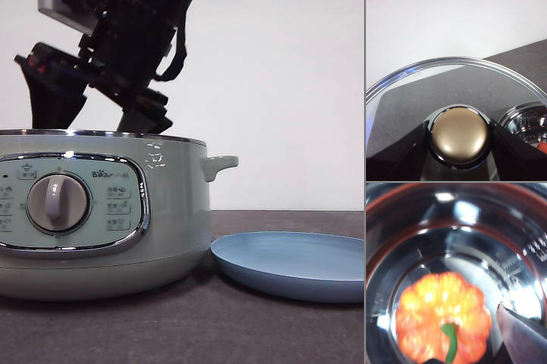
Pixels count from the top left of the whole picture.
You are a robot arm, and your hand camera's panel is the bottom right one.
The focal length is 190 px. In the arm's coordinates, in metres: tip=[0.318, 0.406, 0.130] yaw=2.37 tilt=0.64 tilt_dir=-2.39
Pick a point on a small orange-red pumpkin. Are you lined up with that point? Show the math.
Small orange-red pumpkin: at (443, 320)
Going straight down, the gripper lands at: (429, 309)
Offset right in the picture ~ 0.010 m
Offset up in the picture ~ -0.007 m
Picture right, in the arm's axes = (cos(yaw), sin(yaw)) = (cos(2.37), sin(2.37)) = (-0.717, 0.697)
Picture up, in the arm's axes = (-sin(yaw), cos(yaw)) = (-0.697, -0.717)
Move = offset right * picture right + offset up * picture up = 0.010 * (-0.717, 0.697) + (-0.007) * (-0.697, -0.717) = (-0.002, 0.012) m
Goal = tip + move = (0.318, 0.406) + (-0.002, 0.012) = (0.316, 0.418) m
Length of the move = sqrt((-0.002)**2 + 0.012**2) = 0.012 m
Lined up (within 0.02 m)? 0.012 < 0.02, so yes
